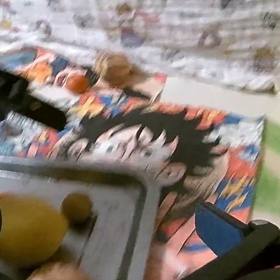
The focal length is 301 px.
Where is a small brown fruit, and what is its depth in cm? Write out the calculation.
Pixel: (76, 207)
Edges: (69, 194), (85, 222)
Apparent size = √((85 − 69)² + (222 − 194)²) = 32 px
Physical size ≈ 2.9 cm
Distance from the camera = focal length × physical size ÷ apparent size = 301 × 2.9 ÷ 32 = 27.3 cm
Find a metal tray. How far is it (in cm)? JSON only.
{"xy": [137, 188], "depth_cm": 27.9}
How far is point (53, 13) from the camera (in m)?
0.525
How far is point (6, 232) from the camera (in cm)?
20.3
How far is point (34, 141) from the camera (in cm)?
37.3
